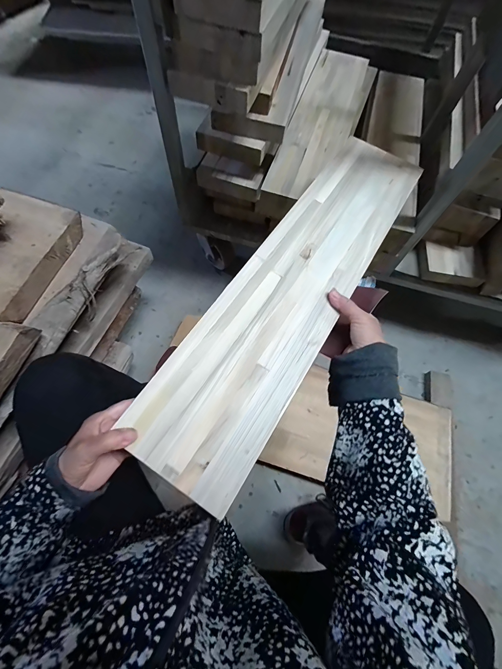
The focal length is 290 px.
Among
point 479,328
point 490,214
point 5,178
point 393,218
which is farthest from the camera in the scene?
point 5,178

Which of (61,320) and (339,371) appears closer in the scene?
(339,371)

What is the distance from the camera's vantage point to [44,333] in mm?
515

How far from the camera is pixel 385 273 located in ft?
2.58

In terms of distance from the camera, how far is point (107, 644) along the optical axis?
171 millimetres

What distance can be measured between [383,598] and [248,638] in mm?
106

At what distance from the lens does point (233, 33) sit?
0.44 meters

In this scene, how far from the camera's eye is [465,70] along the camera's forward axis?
651 mm

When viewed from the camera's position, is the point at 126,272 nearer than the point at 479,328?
Yes

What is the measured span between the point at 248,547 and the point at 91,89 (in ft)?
5.97

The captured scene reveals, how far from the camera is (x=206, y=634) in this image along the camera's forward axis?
220 millimetres

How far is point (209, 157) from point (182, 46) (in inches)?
9.13

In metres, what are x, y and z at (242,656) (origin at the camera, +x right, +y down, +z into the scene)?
(-0.006, 0.227, 0.202)

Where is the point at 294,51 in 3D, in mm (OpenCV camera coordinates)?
(104, -682, 694)

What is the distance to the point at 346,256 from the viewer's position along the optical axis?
0.43m

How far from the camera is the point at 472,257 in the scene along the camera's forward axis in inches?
30.65

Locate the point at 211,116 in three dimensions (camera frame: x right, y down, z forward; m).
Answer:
(-0.083, -0.457, 0.604)

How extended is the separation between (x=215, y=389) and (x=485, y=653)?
1.435 ft

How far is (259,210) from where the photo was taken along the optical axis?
77.5 cm

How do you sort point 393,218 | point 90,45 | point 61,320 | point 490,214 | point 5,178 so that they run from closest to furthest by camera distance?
point 393,218 → point 61,320 → point 490,214 → point 5,178 → point 90,45

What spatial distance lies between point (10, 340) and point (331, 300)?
482mm

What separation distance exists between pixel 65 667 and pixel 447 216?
0.91 m
